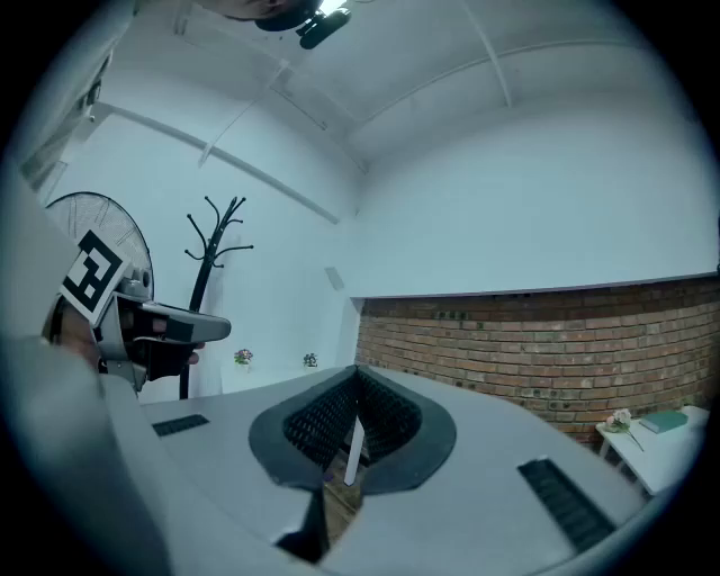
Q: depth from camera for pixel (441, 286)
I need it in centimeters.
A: Around 95.5 centimeters.
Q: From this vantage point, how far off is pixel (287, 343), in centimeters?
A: It's roughly 120.5 centimeters from the lens.
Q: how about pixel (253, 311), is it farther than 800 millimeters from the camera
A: yes
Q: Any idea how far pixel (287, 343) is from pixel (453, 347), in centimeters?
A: 117.0 centimeters
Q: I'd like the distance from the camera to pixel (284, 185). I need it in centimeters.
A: Depth: 120.7 centimeters.
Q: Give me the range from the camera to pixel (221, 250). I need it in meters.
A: Roughly 0.925 meters.
